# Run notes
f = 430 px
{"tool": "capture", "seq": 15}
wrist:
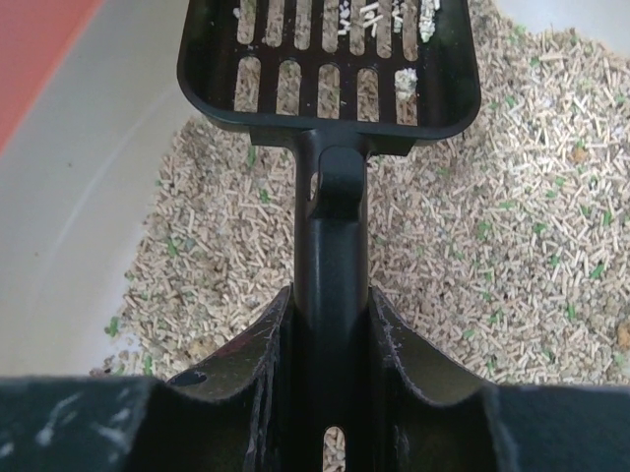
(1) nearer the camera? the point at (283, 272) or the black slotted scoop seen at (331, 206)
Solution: black slotted scoop seen at (331, 206)
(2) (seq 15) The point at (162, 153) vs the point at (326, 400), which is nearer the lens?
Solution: point at (326, 400)
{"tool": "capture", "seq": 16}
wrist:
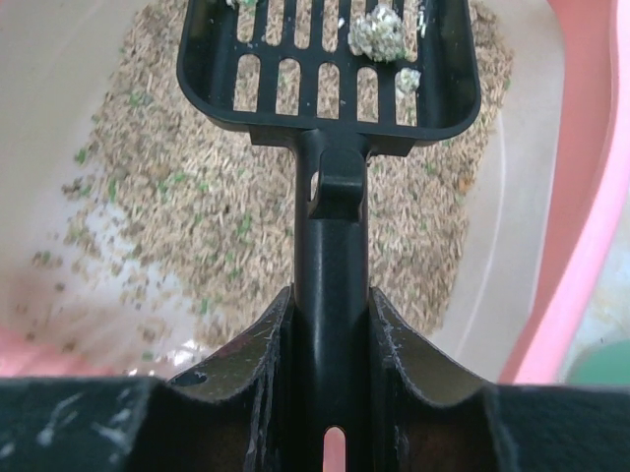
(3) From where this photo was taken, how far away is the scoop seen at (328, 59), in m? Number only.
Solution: 0.167
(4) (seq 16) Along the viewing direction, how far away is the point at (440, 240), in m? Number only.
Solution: 0.268
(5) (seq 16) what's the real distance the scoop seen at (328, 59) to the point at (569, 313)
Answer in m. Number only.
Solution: 0.131
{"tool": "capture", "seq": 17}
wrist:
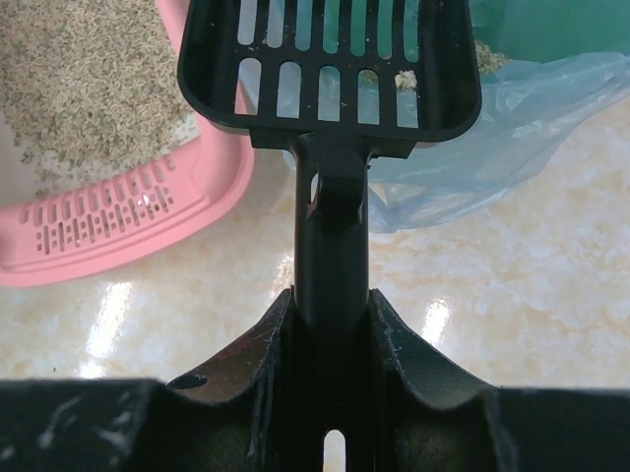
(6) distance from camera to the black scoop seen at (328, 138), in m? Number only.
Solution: 0.134
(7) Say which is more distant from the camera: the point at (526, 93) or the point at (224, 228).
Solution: point at (224, 228)
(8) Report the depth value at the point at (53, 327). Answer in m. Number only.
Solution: 0.457
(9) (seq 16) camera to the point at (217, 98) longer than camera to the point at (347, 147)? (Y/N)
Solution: Y.
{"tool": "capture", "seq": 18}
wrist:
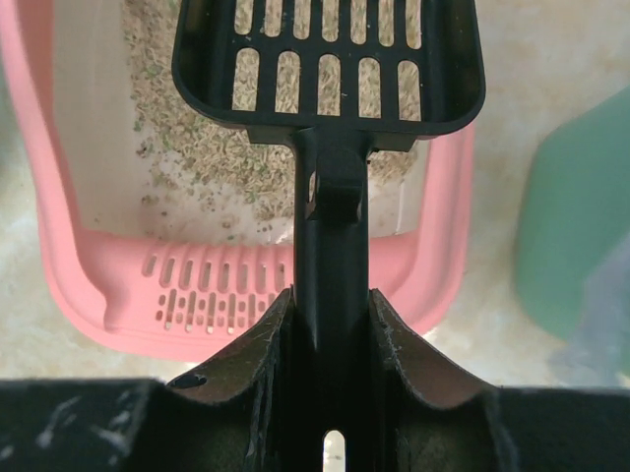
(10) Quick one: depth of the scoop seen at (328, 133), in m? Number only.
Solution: 0.134
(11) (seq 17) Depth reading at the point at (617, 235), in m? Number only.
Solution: 0.404
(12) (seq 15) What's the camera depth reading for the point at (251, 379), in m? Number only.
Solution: 0.073
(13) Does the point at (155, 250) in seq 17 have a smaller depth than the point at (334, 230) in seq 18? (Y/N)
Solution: N.
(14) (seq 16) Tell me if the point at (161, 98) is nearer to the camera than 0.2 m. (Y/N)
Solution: N.
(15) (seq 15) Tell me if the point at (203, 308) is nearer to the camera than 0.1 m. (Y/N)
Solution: N.
